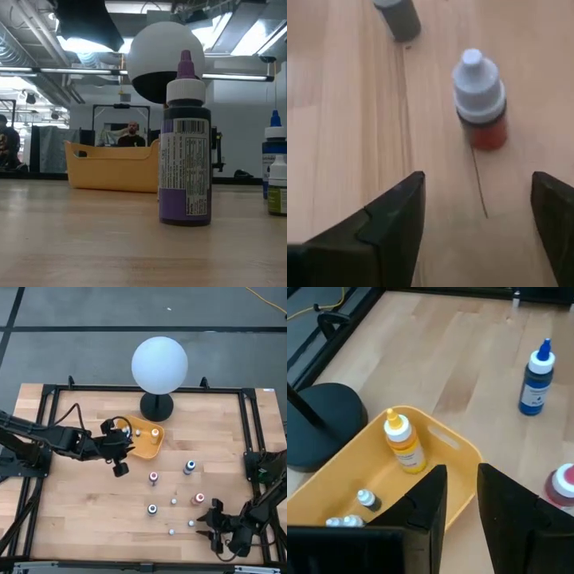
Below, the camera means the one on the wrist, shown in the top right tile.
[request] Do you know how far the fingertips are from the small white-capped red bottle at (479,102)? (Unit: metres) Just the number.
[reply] 0.036
